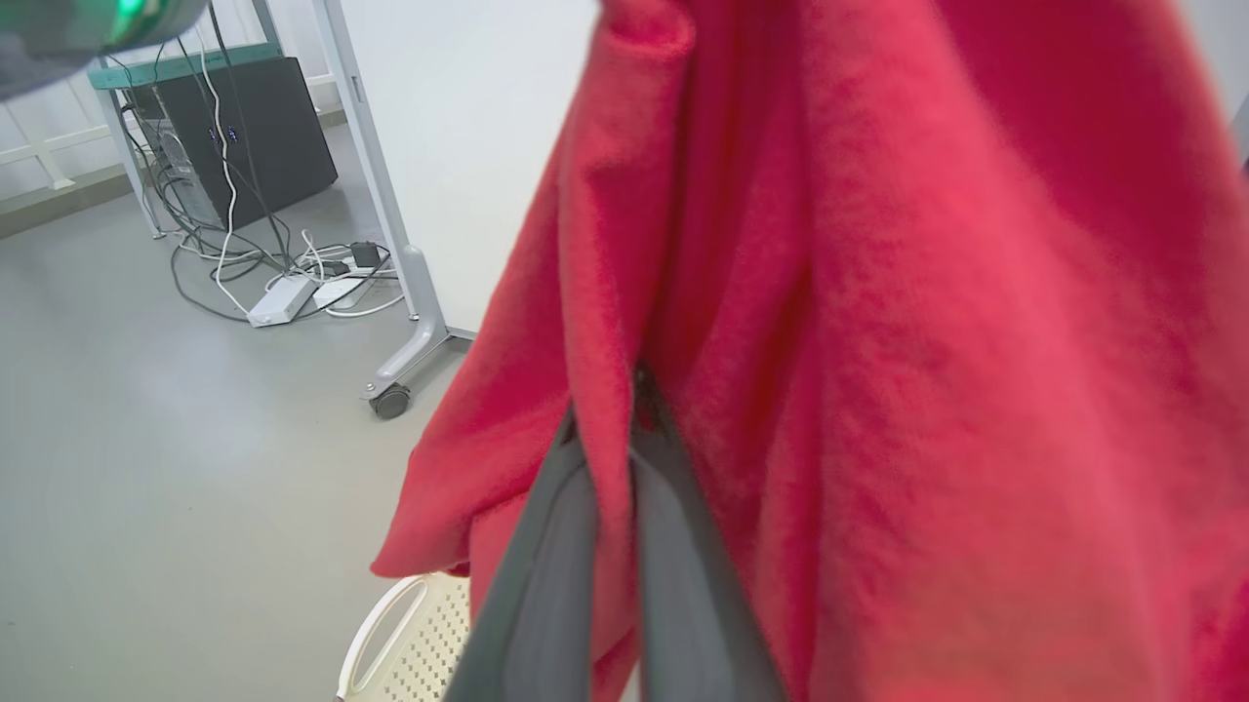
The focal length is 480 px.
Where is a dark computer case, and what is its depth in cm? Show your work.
Position in the image: (293, 162)
Opposite edges: (154, 167), (318, 121)
Size in the image = √((318 − 154)² + (167 − 121)²) = 170 px
Physical size ≈ 55.2 cm
Distance = focal length × physical size / size in the image = 480 × 55.2 / 170 = 155.9 cm
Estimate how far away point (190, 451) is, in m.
0.781
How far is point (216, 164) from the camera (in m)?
1.428
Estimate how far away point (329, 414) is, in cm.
84.2
